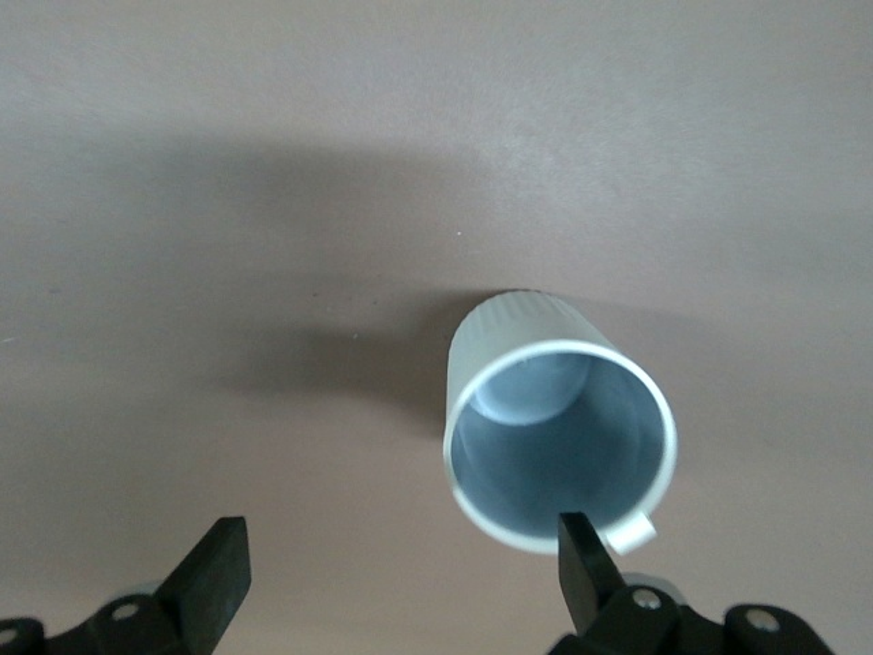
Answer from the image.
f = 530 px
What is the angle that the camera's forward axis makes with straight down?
About 17°
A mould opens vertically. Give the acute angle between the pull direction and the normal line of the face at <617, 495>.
About 86°
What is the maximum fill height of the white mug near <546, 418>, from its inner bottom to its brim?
About 3.6 inches
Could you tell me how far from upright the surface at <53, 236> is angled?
About 90°
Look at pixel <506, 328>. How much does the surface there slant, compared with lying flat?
About 88°
